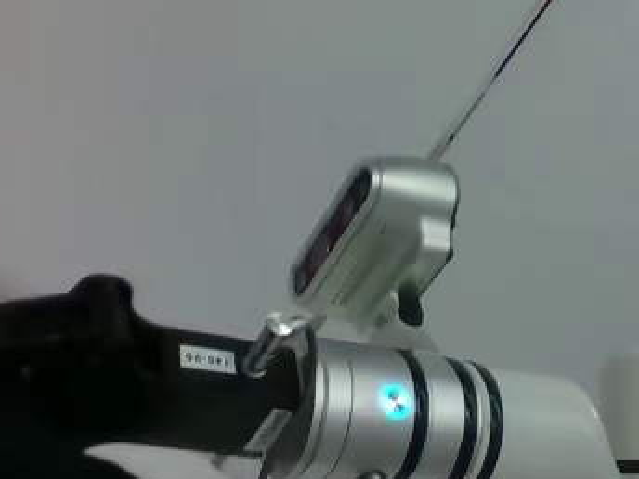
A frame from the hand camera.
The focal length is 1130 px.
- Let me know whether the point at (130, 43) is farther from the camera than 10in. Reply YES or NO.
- YES
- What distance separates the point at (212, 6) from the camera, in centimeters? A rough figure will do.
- That's 88cm.
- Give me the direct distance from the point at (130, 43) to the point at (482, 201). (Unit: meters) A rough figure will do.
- Roughly 0.30m in a straight line.
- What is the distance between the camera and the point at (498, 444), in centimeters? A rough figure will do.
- That's 46cm.
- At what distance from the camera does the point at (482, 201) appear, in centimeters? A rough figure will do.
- Roughly 84cm from the viewpoint.
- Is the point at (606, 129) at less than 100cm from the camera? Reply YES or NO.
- YES
